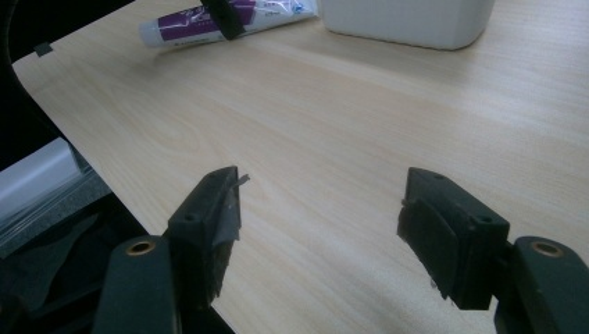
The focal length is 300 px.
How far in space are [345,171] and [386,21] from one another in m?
0.159

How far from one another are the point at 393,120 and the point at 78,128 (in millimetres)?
286

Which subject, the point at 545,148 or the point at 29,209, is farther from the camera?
the point at 29,209

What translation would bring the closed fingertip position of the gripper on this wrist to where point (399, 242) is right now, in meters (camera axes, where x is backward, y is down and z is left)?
(-0.044, 0.031, -0.046)

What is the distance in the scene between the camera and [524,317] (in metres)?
0.063

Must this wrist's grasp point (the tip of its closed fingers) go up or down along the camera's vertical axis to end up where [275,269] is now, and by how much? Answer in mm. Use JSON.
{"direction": "down", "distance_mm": 46}

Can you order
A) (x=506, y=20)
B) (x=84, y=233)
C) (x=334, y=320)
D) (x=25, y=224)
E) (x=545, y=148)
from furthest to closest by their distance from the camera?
(x=25, y=224) → (x=84, y=233) → (x=506, y=20) → (x=545, y=148) → (x=334, y=320)

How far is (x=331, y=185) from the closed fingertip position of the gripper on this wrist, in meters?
0.076

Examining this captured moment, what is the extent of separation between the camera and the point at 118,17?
1.508 feet

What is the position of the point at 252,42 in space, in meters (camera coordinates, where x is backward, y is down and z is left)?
(-0.325, -0.136, 0.044)

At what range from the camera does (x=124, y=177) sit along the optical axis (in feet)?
0.755

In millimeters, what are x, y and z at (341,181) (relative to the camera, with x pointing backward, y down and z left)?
(-188, 8, -30)

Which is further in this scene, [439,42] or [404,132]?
[439,42]

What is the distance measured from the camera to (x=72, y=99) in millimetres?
324

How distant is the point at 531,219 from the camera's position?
150mm

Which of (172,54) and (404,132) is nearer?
(404,132)

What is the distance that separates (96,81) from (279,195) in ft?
0.944

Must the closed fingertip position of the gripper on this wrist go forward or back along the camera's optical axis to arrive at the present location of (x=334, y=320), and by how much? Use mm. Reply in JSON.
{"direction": "forward", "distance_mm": 27}

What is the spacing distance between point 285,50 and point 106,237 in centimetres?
27.1

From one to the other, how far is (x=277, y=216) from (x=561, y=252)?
0.135 metres

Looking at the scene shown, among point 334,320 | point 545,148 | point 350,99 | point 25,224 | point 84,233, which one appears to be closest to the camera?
point 334,320

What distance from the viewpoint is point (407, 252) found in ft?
0.499

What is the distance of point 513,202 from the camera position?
0.517 feet

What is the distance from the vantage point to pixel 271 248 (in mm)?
168

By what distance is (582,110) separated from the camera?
0.186 m

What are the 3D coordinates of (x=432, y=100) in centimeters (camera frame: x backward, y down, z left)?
(-21.6, -4.8, -10.1)
